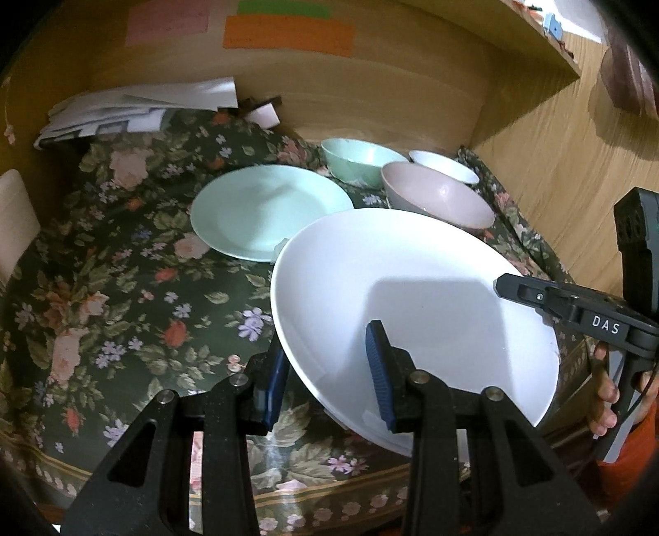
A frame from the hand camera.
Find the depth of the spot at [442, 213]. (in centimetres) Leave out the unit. 33.6
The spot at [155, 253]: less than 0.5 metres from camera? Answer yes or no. Yes
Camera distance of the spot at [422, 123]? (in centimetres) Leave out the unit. 42.5
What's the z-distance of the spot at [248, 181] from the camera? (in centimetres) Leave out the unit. 31.2
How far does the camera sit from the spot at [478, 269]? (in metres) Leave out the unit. 0.187
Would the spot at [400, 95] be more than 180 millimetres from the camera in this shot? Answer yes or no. Yes
